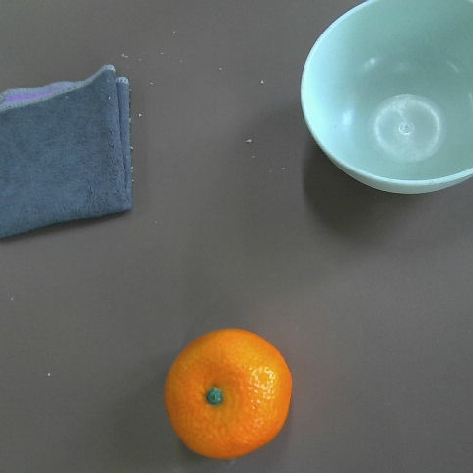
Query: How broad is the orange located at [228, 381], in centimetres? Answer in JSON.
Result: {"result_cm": 7.0}
